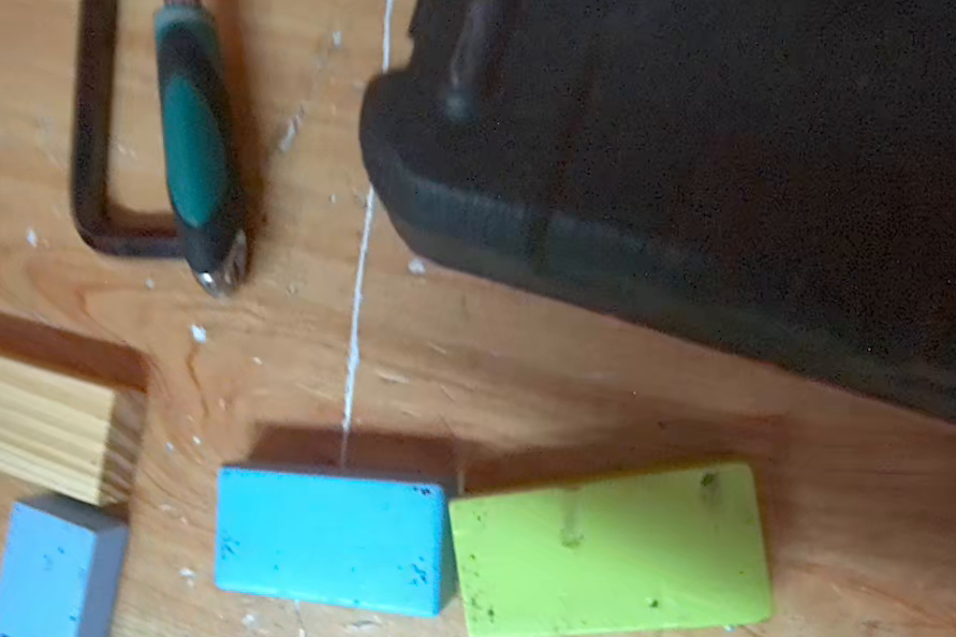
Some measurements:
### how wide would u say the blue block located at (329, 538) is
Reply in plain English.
Somewhere near 2.9 cm.

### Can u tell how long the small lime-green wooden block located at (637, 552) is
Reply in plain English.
It measures roughly 6.1 cm.

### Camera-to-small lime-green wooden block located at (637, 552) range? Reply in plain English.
Around 14.7 cm.

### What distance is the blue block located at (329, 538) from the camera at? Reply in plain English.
Somewhere near 17.0 cm.

